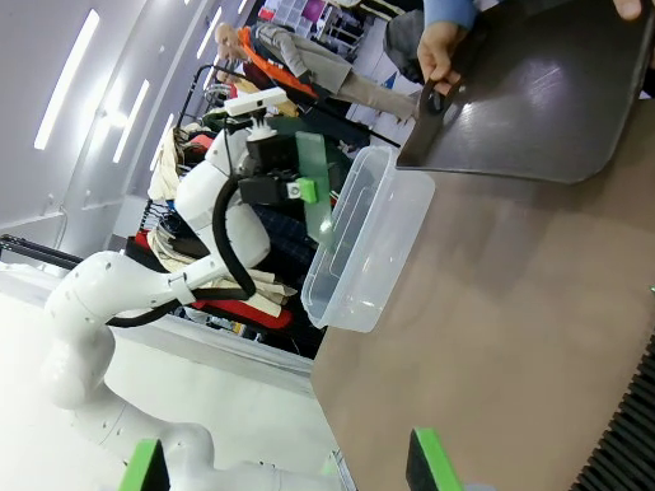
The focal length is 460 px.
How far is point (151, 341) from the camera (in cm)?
203.2
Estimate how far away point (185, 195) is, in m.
0.648
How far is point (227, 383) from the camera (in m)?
2.030
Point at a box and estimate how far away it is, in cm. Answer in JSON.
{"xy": [372, 238], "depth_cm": 70.7}
